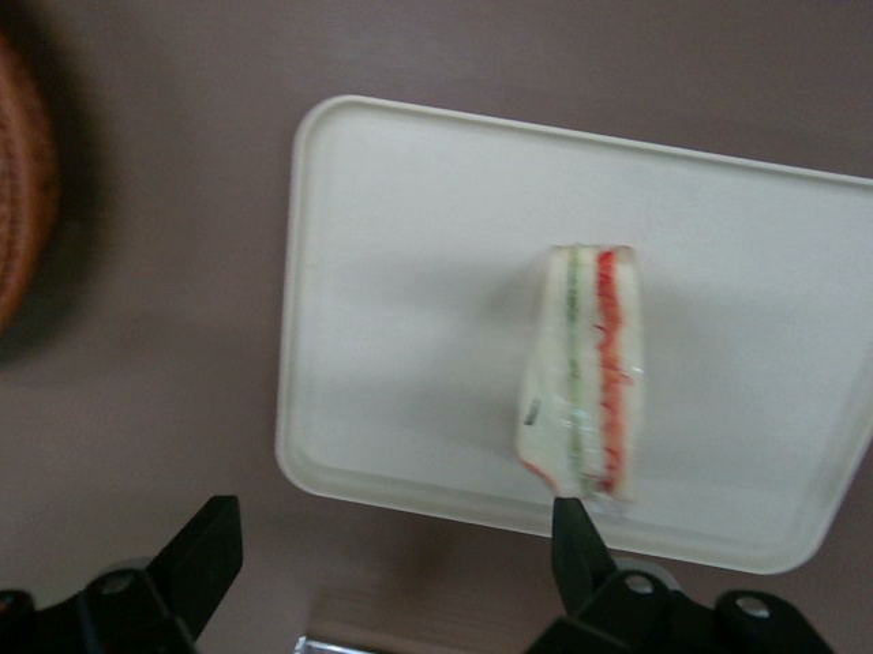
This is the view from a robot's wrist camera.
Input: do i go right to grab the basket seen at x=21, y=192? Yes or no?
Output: No
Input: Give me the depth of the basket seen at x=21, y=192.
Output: 0.277 m
